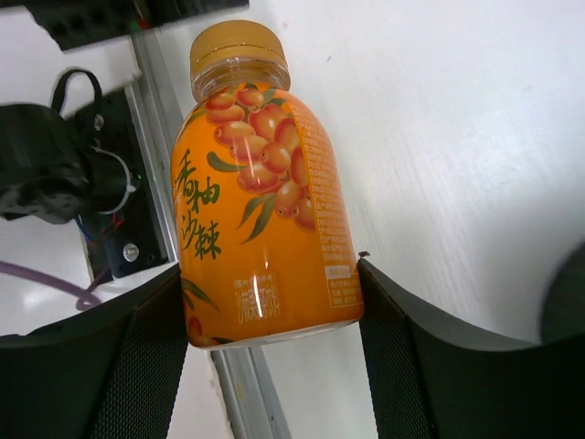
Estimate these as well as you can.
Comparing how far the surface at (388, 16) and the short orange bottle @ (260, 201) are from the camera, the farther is the surface at (388, 16).
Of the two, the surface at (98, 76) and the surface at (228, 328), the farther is the surface at (98, 76).
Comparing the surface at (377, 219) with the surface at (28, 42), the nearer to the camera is the surface at (377, 219).
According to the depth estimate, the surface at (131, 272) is 38.8 cm from the camera.
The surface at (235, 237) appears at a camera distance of 10.5 cm.
